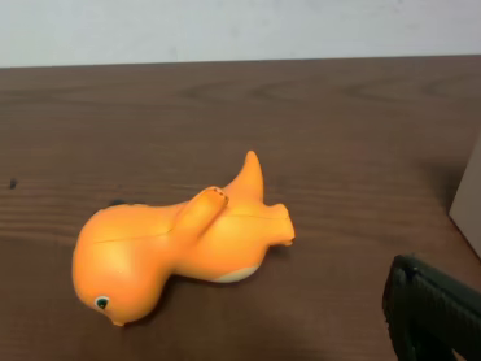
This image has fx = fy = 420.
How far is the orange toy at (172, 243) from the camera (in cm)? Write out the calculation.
Real size: about 12.9 cm
Edges: (74, 282), (269, 206)
Size in the image = sqrt((269 - 74)^2 + (282 - 206)^2) = 209 px
Distance from the camera = focal length * real size / size in the image = 420 * 12.9 / 209 = 25.9 cm
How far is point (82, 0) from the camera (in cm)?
57.7
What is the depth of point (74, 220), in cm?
35.1
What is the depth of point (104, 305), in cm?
24.1
